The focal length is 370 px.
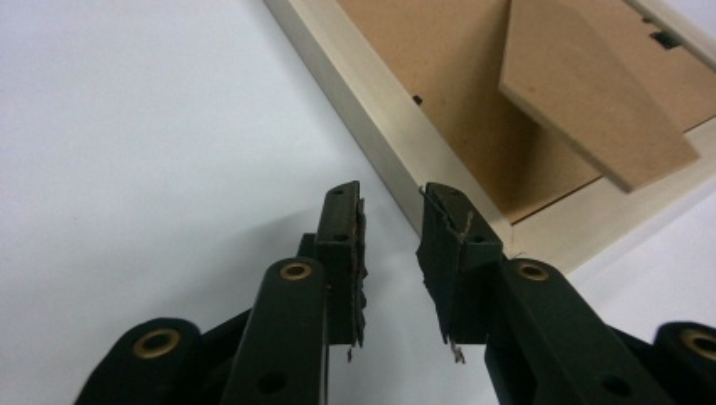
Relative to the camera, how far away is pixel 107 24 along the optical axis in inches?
6.55

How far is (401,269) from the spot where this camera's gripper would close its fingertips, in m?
0.026

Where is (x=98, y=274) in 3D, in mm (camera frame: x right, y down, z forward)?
(-80, 22, 113)

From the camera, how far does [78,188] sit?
12.5cm

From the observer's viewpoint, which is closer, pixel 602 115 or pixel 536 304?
pixel 536 304

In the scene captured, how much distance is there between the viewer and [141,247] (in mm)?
119

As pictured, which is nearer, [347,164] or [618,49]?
[347,164]

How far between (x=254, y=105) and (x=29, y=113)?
8.2 cm

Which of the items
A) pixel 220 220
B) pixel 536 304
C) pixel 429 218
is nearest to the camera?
pixel 536 304

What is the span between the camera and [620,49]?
0.705ft

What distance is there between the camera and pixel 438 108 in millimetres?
166

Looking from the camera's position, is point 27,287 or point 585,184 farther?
point 585,184

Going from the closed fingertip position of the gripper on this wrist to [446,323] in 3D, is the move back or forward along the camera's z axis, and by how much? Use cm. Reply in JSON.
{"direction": "back", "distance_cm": 3.1}

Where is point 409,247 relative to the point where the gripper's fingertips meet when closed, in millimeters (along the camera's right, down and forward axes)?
(10, 9, 24)

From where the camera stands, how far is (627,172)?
82 mm

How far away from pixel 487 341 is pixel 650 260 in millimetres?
123

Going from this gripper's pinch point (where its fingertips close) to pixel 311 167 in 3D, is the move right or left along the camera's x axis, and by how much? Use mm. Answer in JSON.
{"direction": "left", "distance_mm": 28}

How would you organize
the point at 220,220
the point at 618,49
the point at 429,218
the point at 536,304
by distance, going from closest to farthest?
1. the point at 536,304
2. the point at 429,218
3. the point at 220,220
4. the point at 618,49

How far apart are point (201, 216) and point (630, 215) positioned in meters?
0.166

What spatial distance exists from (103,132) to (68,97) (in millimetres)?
24

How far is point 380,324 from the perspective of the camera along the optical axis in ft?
0.397

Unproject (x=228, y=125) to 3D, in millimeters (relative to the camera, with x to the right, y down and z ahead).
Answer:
(-53, -32, 150)

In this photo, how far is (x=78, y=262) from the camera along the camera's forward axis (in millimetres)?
113

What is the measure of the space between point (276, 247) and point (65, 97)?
0.105 metres

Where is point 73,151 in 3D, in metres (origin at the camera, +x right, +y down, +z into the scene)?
(-0.104, -0.019, 0.132)

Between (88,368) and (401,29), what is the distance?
185 millimetres

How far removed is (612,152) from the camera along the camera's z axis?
8.8 centimetres
